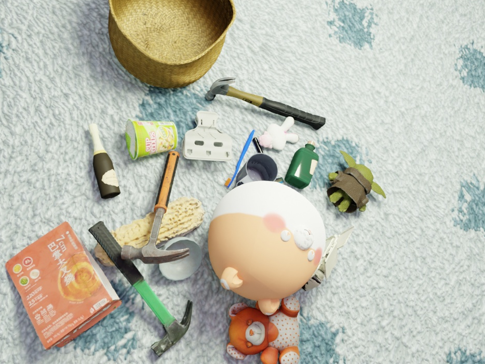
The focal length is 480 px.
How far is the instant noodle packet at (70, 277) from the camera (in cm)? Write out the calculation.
Opposite edges: (30, 244), (86, 330)
True size across the view ≈ 21.7 cm
Apparent size = √((86 - 30)² + (330 - 244)²) = 103 px
Distance from the camera = focal length × true size / apparent size = 480 × 21.7 / 103 = 101.1 cm
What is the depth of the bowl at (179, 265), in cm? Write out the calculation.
Opposite edges: (180, 237), (180, 280)
True size across the view ≈ 10.1 cm
Apparent size = 280 - 237 = 43 px
Distance from the camera = focal length × true size / apparent size = 480 × 10.1 / 43 = 112.7 cm
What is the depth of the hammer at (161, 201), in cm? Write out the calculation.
Opposite edges: (177, 151), (124, 259)
True size across the view ≈ 27.5 cm
Apparent size = √((177 - 124)² + (259 - 151)²) = 120 px
Distance from the camera = focal length × true size / apparent size = 480 × 27.5 / 120 = 110.0 cm
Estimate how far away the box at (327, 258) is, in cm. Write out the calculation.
Opposite edges: (353, 227), (303, 289)
True size across the view ≈ 19.2 cm
Apparent size = √((353 - 303)² + (289 - 227)²) = 80 px
Distance from the camera = focal length × true size / apparent size = 480 × 19.2 / 80 = 115.2 cm
